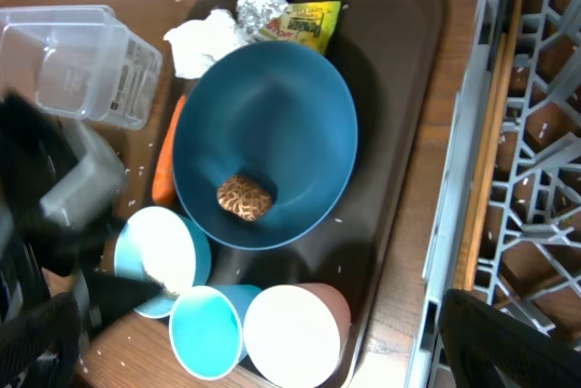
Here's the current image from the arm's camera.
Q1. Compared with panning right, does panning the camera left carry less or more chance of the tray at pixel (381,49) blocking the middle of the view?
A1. less

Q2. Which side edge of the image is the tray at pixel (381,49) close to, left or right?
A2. right

